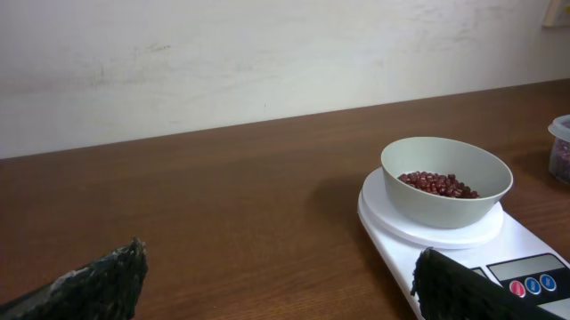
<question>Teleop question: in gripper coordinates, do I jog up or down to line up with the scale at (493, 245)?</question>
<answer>Down.</answer>
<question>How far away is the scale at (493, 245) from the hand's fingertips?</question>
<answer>~27.6 cm.</answer>
